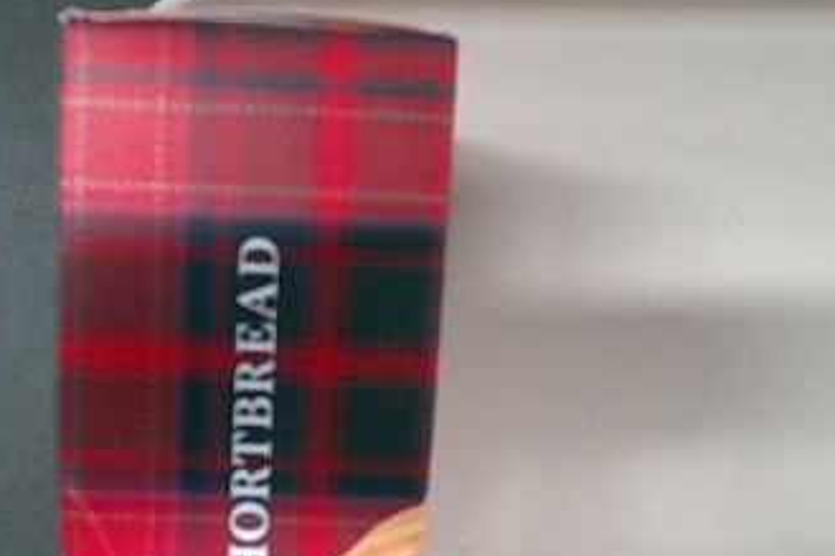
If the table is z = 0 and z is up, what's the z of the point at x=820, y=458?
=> 0 millimeters
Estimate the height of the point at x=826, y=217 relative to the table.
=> 0 millimeters
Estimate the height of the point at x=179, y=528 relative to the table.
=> 112 millimeters
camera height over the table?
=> 211 millimeters
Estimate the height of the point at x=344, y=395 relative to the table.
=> 111 millimeters
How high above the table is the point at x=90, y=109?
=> 111 millimeters
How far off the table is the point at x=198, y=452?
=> 111 millimeters
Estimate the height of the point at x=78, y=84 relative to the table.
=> 111 millimeters
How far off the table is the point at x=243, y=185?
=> 111 millimeters
